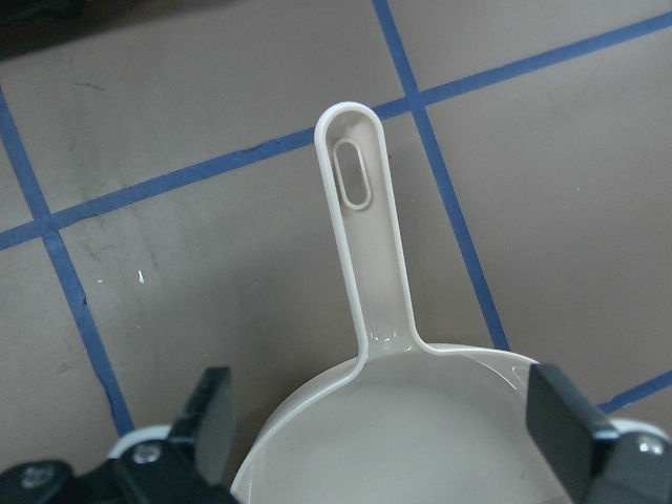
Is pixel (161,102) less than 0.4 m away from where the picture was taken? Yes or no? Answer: yes
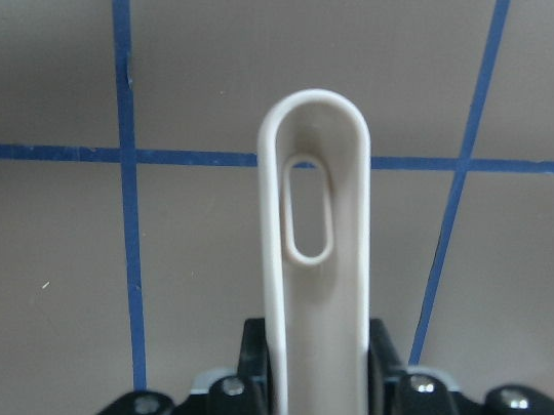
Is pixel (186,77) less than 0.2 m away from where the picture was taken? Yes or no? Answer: no
